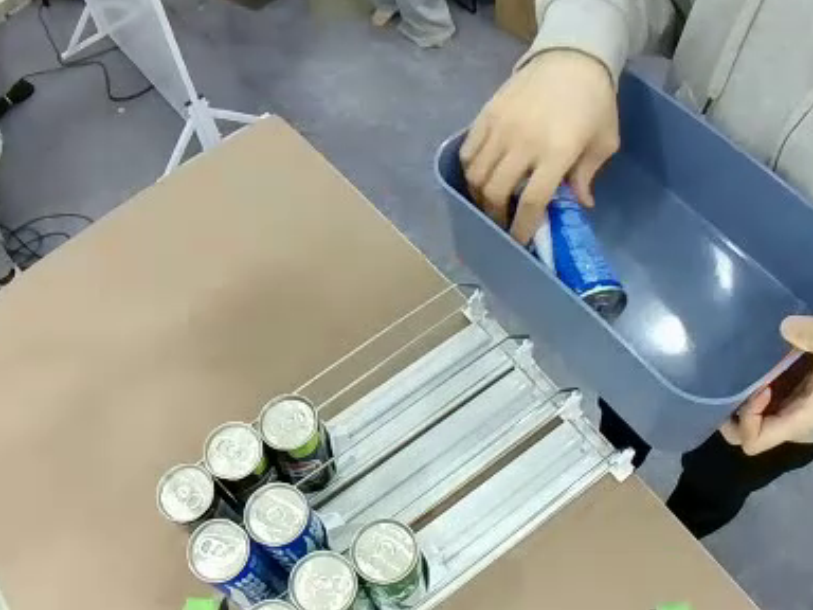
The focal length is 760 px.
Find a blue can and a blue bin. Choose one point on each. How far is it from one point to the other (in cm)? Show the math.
Blue can: pixel (282, 522), depth ≈ 57.9 cm
Blue bin: pixel (718, 253), depth ≈ 59.7 cm
Difference across the image ≈ 41.7 cm
Depth difference = 59.7 - 57.9 = 1.8 cm
Straight-line distance = √(difference across the image² + depth difference²) = √(41.7² + 1.8²) = 41.7 cm
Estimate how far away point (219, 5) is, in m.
2.484
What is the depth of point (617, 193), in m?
0.632
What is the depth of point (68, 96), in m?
2.310
